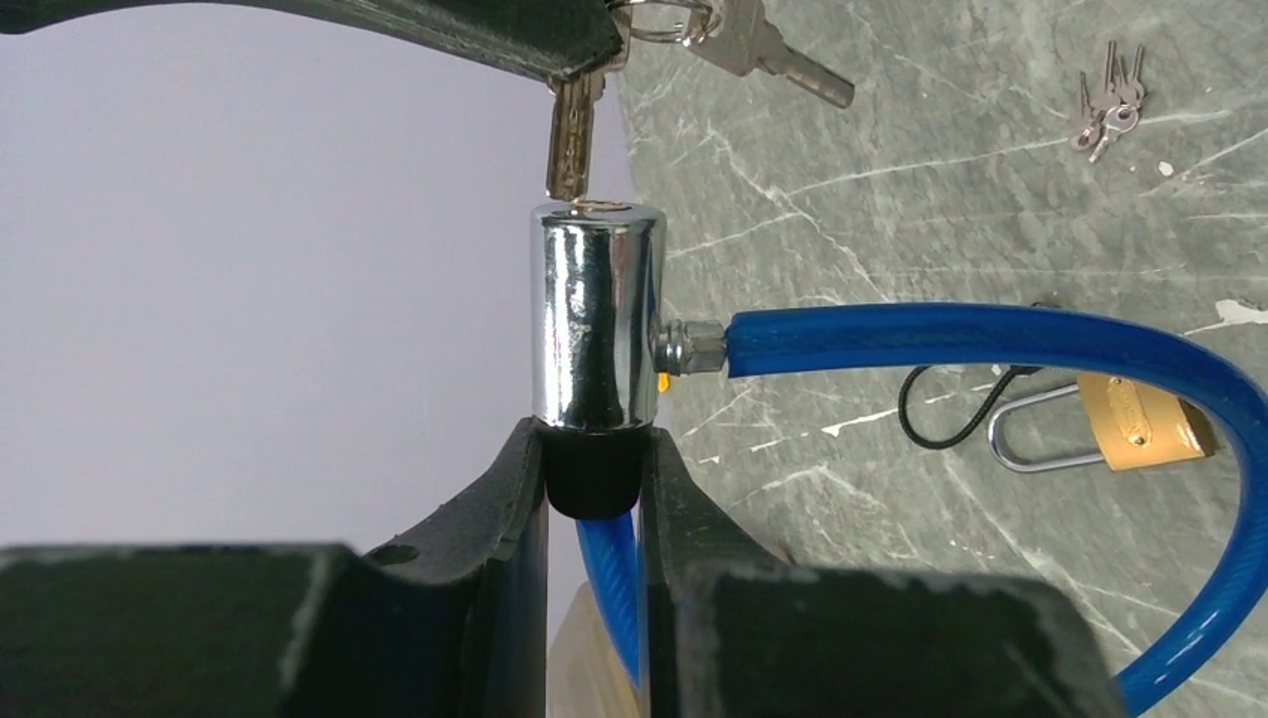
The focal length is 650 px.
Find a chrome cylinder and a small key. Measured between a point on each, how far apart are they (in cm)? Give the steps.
Chrome cylinder: pixel (595, 247), depth ~ 10.9 cm
Small key: pixel (1125, 118), depth ~ 34.5 cm
Gap in the image plane ~ 29.5 cm
Depth gap = 34.5 - 10.9 = 23.6 cm
Total distance = sqrt(gap in the image plane**2 + depth gap**2) = sqrt(29.5**2 + 23.6**2) = 37.8 cm
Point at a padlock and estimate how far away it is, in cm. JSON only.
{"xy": [1150, 430], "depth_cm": 32.8}
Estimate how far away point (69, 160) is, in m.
0.622
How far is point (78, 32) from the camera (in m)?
0.646
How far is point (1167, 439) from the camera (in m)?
0.323
